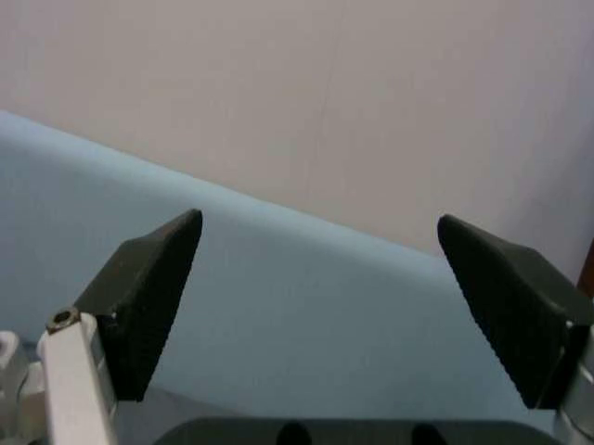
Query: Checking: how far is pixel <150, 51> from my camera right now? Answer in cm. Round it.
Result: ~60 cm.
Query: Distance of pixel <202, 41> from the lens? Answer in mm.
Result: ~600 mm.
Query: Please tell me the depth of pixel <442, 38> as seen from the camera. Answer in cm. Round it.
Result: ~60 cm.
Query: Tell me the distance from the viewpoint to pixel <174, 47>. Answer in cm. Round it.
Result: ~60 cm.
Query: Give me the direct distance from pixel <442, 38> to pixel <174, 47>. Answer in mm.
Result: ~538 mm.
